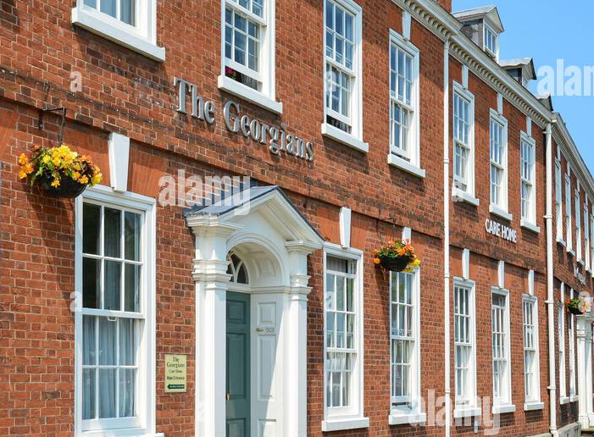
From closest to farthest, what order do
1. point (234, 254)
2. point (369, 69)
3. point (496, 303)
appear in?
point (234, 254), point (369, 69), point (496, 303)

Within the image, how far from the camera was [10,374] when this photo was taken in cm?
899

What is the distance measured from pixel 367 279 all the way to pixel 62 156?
7.87 meters

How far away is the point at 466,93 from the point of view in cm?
2131

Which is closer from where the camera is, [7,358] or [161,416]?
[7,358]

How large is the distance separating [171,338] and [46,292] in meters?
2.16

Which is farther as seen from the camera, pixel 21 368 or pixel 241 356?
pixel 241 356

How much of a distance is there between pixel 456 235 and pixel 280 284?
737 centimetres

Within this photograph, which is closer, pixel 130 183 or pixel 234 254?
pixel 130 183

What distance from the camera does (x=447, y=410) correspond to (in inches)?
745

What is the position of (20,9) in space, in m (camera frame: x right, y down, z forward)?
(-2.42, -1.84, 9.40)

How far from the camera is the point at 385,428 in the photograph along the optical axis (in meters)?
16.4

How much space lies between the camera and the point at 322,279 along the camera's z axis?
584 inches

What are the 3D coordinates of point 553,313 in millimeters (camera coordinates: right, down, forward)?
(6368, 2378, 27680)

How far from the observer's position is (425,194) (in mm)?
18903

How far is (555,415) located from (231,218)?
16495 millimetres

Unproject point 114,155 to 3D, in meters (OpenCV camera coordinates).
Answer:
(-1.78, -0.62, 10.53)

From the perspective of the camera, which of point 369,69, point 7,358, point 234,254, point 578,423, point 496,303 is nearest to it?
point 7,358

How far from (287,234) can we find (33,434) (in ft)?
17.1

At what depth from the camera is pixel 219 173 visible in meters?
12.5

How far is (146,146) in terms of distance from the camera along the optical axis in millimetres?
11106

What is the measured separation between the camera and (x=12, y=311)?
9060mm

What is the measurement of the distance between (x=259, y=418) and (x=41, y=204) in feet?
17.2
